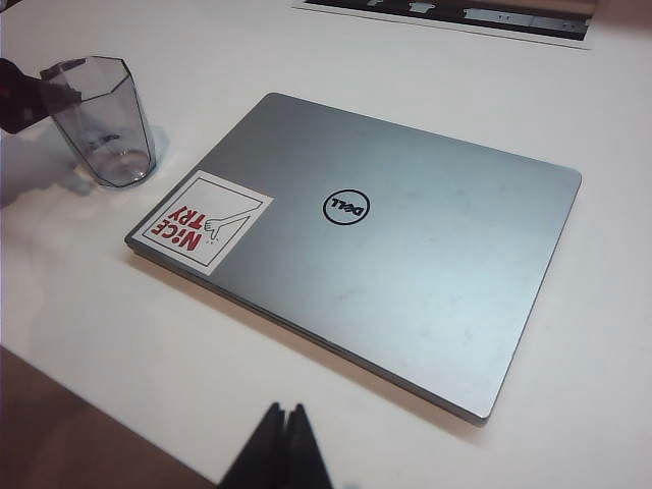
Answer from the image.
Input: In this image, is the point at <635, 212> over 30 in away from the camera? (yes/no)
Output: No.
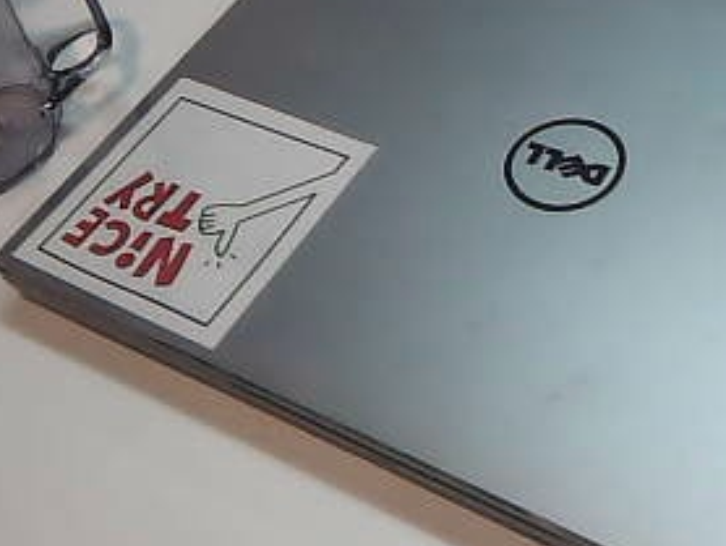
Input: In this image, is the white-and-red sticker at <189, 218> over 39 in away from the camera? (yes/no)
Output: No.
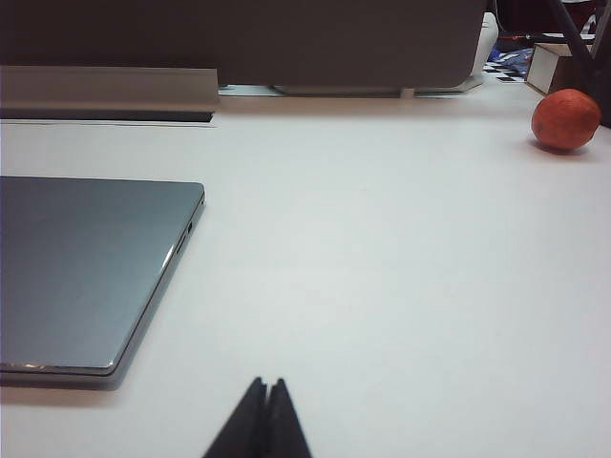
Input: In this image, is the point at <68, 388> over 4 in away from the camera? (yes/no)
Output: Yes.
